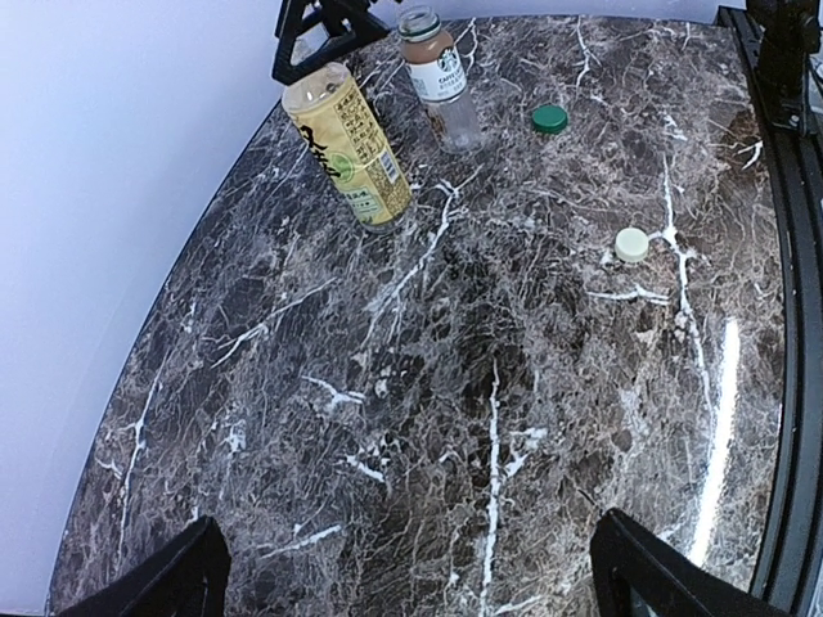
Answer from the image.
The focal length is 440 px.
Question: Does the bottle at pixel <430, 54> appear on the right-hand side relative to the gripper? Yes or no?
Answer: Yes

